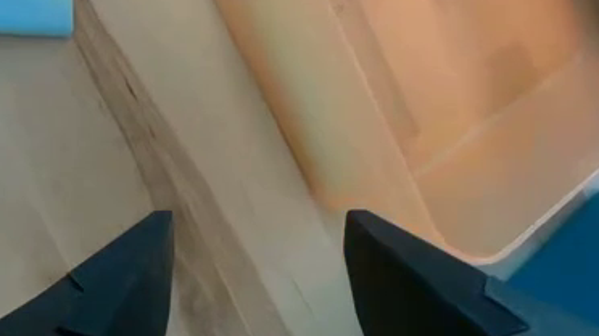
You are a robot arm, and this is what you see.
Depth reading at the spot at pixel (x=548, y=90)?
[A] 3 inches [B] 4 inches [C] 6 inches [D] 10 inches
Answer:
[D] 10 inches
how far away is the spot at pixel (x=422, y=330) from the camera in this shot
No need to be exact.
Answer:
3 inches
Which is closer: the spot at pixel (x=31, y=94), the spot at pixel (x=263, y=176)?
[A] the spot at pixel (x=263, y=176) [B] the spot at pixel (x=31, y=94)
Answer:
[B] the spot at pixel (x=31, y=94)
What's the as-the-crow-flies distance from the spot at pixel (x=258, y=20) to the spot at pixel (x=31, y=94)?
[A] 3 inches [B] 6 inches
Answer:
[A] 3 inches
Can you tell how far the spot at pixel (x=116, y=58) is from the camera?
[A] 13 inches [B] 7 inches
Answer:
[B] 7 inches
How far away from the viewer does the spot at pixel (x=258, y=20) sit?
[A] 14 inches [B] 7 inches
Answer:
[B] 7 inches
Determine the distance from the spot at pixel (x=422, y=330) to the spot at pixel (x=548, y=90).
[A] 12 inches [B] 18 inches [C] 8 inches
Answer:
[C] 8 inches
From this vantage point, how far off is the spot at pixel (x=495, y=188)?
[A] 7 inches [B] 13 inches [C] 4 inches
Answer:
[A] 7 inches
